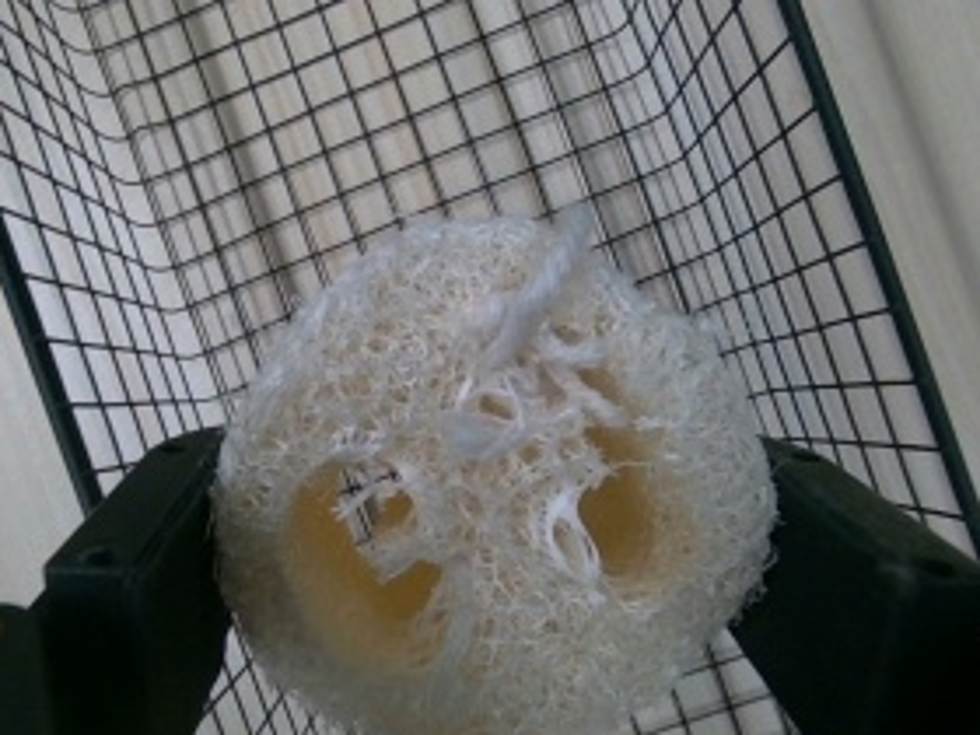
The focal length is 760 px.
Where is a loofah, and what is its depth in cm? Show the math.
Pixel: (491, 491)
Endpoints: (298, 694), (668, 312)
Size in pixels = sqrt((668 - 298)^2 + (694 - 312)^2) = 532 px
Physical size ≈ 5.5 cm
Depth = focal length * physical size / size in pixels = 760 * 5.5 / 532 = 7.9 cm
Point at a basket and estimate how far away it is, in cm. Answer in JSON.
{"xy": [204, 145], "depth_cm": 21.5}
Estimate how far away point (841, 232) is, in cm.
20.0
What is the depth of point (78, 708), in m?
0.07
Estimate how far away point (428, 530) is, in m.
0.07
